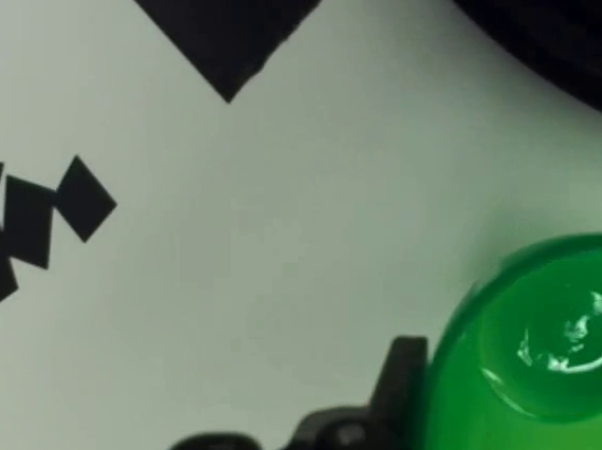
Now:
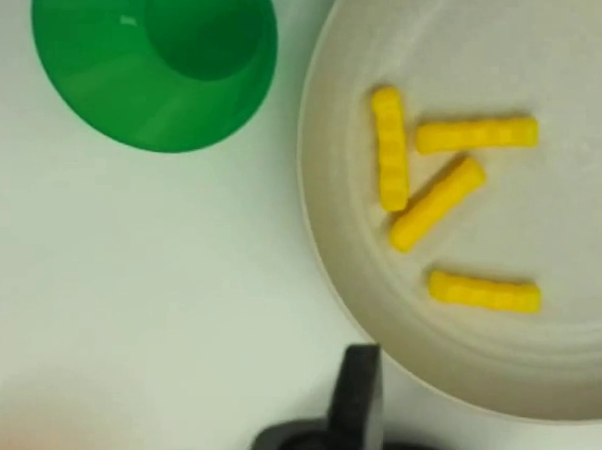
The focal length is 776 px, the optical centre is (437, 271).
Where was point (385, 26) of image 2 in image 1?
out of view
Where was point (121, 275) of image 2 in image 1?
out of view
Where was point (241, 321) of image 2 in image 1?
out of view
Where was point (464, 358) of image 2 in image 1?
out of view
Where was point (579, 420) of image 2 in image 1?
out of view
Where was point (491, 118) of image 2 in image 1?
out of view
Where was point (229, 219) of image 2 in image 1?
out of view
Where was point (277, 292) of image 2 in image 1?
out of view
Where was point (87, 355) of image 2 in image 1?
out of view
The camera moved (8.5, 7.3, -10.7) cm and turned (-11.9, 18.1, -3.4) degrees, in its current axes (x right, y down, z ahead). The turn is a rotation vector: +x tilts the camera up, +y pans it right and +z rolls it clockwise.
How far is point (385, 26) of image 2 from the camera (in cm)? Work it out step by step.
In image 1: out of view, so can't triangulate
Estimated depth ≈ 32.5 cm
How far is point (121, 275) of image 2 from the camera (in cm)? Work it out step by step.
In image 1: out of view, so can't triangulate
Estimated depth ≈ 35.9 cm
